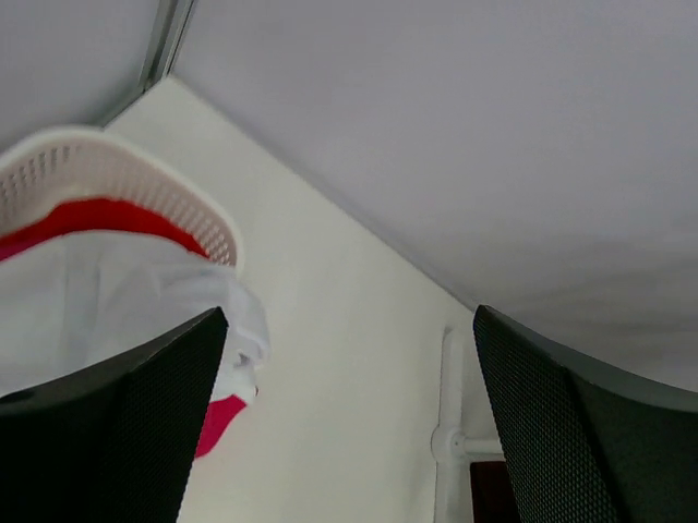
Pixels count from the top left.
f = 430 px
I want to know how far the laundry basket @ x=131, y=174 is from the camera. (in cm) A rough figure will do. Answer in a sentence.
That's 47 cm.

Which has the larger depth value, the point at x=466, y=41 or the point at x=304, y=93? Answer in a sentence.
The point at x=304, y=93 is the more distant one.

Compare the depth of the point at x=422, y=434 and the point at x=356, y=23; which is closer to the camera? Tell me briefly.
The point at x=356, y=23, by the look of it.

Estimate the true distance between the laundry basket @ x=131, y=174 and the point at x=412, y=150. (in cm) A rough figure will do. Tell me briefly.
approx 35 cm

What's the camera's distance to the point at x=412, y=150? (in cm) A rough figure will do. Tell me briefly.
About 59 cm.

Please tell me the depth of the point at x=252, y=340 as seen from the camera. (in cm) A rough figure will do. Tell me briefly.
Maybe 40 cm.

How far does the point at x=620, y=104 lie from the point of view of this shot? (in cm) A rough figure will do. Answer in a sentence.
It's roughly 46 cm from the lens.

